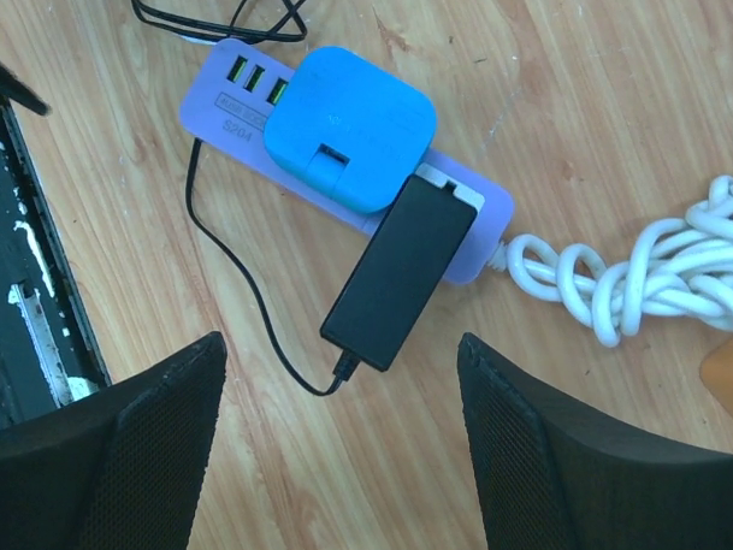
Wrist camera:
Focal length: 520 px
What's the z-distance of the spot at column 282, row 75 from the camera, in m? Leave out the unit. 0.237
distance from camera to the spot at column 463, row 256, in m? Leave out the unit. 0.232
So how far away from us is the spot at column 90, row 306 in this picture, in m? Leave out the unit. 0.273
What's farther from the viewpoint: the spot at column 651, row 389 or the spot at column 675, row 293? spot at column 651, row 389
